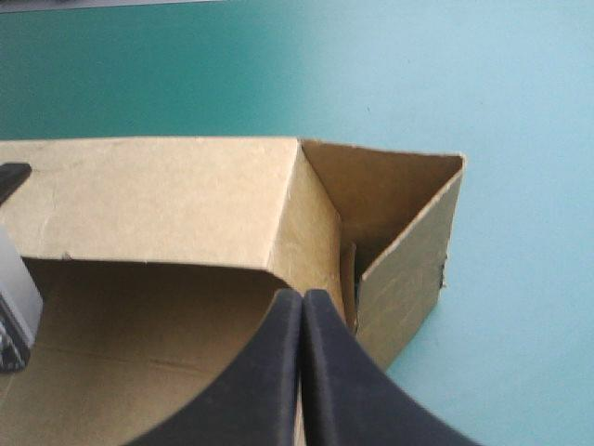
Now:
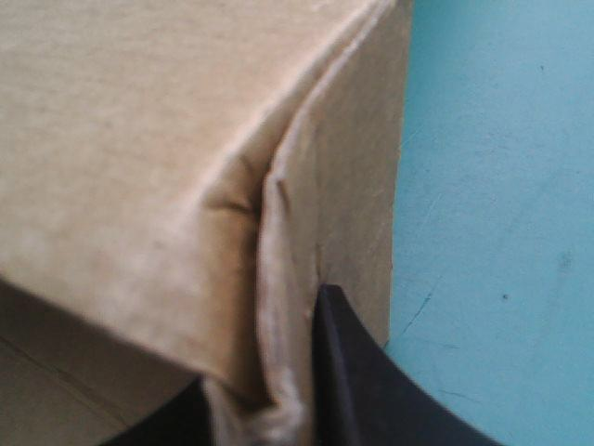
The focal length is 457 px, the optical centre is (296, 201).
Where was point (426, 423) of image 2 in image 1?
on the gripper
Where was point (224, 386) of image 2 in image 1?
[290, 282]
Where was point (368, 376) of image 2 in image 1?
on the gripper
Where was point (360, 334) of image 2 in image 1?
on the gripper
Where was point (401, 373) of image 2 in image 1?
on the gripper
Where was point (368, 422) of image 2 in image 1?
on the gripper
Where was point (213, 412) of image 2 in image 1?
on the gripper
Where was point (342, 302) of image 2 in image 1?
on the gripper
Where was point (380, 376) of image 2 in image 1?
on the gripper
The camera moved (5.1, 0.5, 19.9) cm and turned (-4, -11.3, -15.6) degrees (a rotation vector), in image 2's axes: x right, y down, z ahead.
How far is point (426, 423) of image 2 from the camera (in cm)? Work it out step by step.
In image 1: it moves with the camera, so can't triangulate
Depth ≈ 6.5 cm
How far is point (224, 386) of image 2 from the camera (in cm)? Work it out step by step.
In image 1: (290, 282)
Lens distortion: small
With the camera's turn undone = (290, 282) rotated by (4, 11.3, 15.6) degrees = (362, 258)
Disparity in x = 362 - 224 = 138 px
Pixels from centre = 362 - 296 = 66 px
Depth = (focal length * move right - pixels from centre * move ahead) / disparity = (457 * 5.1 - 66 * 19.9) / 138 = (2330.7 - 1313.4) / 138 = 1017.3 / 138 = 7.4 cm
